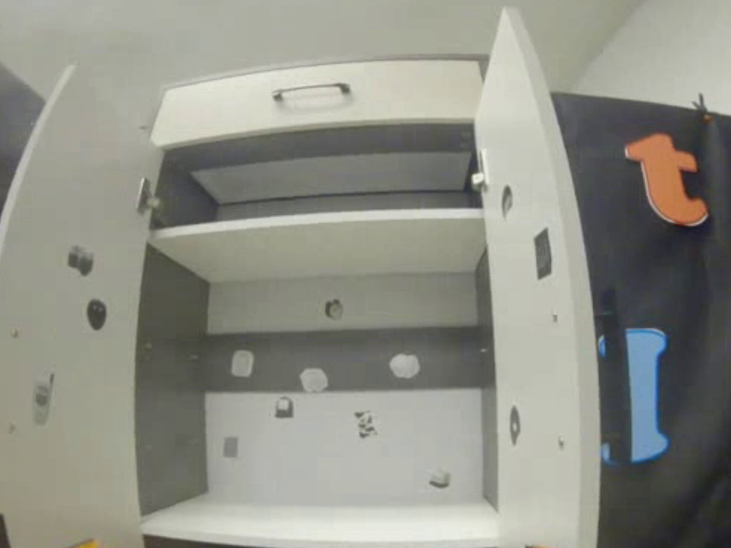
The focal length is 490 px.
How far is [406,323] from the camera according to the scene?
0.860 meters

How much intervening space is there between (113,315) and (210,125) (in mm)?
361

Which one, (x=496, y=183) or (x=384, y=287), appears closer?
(x=496, y=183)

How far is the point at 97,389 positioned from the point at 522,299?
482 mm

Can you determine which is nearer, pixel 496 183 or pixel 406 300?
pixel 496 183

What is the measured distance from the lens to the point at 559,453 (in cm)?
28.7

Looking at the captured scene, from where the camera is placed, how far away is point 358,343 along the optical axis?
86.5 cm

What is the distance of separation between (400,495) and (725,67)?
175.8 cm

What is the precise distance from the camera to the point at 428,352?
83.8 cm

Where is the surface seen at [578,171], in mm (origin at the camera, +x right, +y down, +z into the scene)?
(479, -287, 1004)

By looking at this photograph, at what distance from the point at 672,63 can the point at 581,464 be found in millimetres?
1999

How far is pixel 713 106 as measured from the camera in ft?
3.932

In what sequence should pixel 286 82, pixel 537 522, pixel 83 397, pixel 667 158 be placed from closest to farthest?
pixel 537 522, pixel 83 397, pixel 286 82, pixel 667 158

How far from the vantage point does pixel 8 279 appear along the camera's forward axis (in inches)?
13.80

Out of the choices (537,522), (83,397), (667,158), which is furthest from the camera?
(667,158)

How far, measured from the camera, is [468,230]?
640 mm

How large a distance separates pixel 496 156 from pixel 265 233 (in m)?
0.326

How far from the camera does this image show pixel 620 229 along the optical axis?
94.0 cm

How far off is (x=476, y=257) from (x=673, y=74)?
1.547 meters

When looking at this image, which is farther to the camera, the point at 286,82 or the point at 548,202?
the point at 286,82

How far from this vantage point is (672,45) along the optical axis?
145.8 centimetres

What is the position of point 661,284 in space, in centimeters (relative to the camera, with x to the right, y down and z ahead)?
(63.9, -0.3, 89.6)

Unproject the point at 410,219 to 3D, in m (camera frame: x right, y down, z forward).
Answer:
(0.056, -0.080, 0.601)
